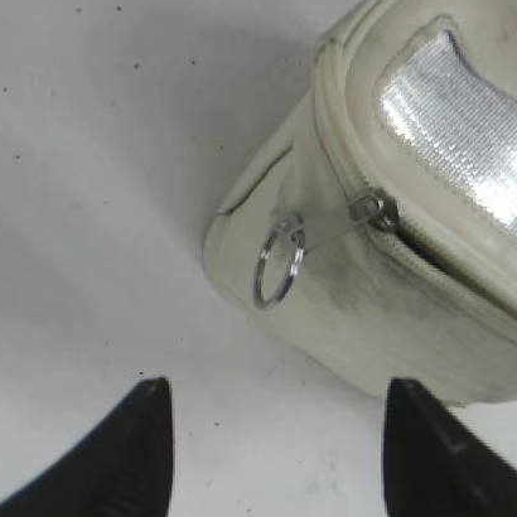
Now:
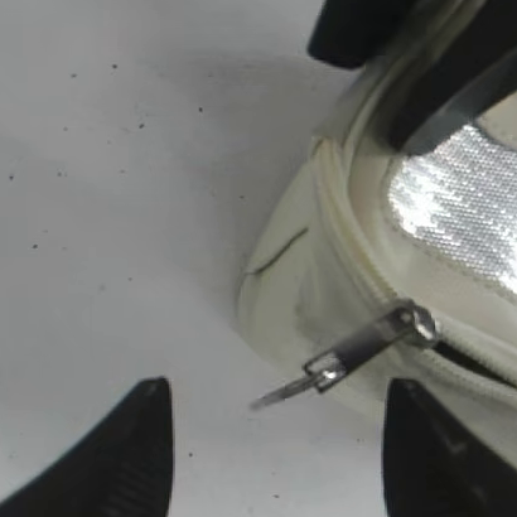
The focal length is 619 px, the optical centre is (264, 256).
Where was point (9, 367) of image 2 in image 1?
out of view
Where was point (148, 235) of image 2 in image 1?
[128, 162]
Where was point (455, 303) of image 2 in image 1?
[424, 199]
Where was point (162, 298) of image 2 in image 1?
[133, 223]
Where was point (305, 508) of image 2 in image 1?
[246, 442]
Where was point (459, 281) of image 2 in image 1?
[429, 183]
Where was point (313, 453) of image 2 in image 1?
[259, 391]
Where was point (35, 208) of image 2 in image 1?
[22, 118]
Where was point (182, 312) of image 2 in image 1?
[151, 239]
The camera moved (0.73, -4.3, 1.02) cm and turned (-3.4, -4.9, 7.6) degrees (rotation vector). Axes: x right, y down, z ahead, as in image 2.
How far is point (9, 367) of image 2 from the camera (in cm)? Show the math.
Match in image 1: out of view, so can't triangulate
Depth by eye ≈ 24.8 cm
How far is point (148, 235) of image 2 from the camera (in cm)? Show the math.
Match in image 1: (128, 162)
Lens distortion: small
Corrected for the turn = (128, 162) rotated by (3.4, 4.9, -7.6) degrees = (168, 141)
Disparity in y = 141 - 235 = -94 px
Pixels from centre = 141 - 256 = -115 px
Depth = (focal length · move down - pixels from centre · move ahead) / disparity = (619 · (-4.3) - (-115) · 1.02) / (-94) = (-2661.7 - (-117.3)) / (-94) = -2544.4 / (-94) = 27.1 cm
